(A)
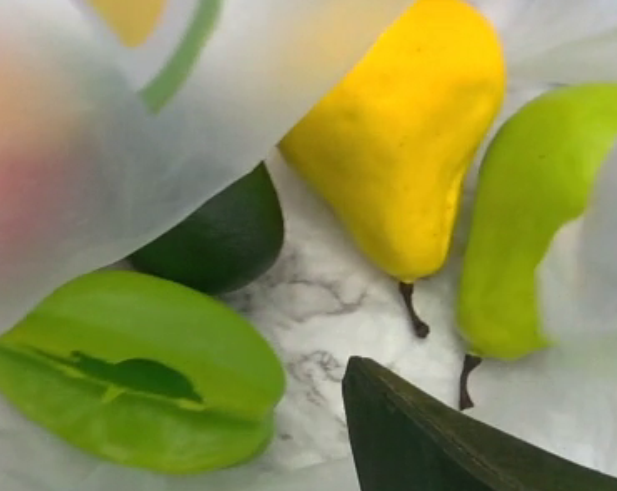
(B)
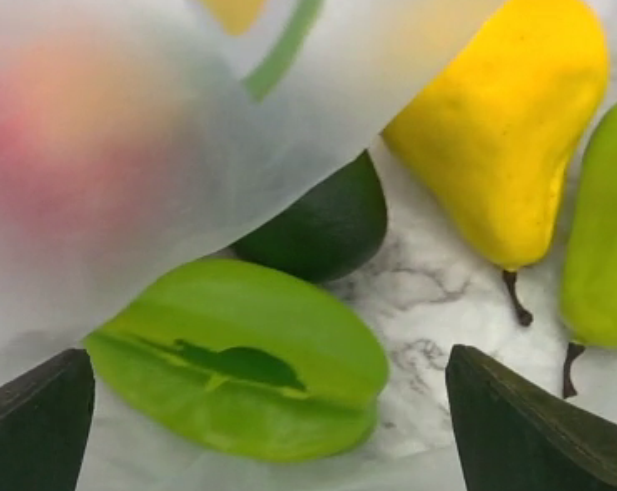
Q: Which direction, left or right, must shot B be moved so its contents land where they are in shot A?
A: left
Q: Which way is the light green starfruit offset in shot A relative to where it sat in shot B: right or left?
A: left
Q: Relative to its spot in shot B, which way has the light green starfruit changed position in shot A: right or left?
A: left
